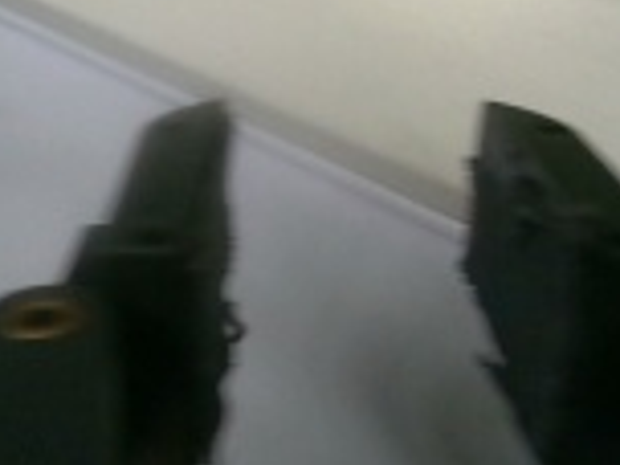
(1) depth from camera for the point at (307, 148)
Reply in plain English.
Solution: Depth: 15.6cm.
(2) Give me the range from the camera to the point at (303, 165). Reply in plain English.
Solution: Around 16.2cm.
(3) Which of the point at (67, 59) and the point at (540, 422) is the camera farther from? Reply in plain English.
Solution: The point at (67, 59) is deeper.
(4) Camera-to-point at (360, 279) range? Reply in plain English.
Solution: It's 15.0cm away.
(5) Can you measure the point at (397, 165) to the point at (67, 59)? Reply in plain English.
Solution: That's roughly 7.9cm.
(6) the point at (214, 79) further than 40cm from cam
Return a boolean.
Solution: false
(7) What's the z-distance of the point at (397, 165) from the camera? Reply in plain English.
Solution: That's 14.4cm.
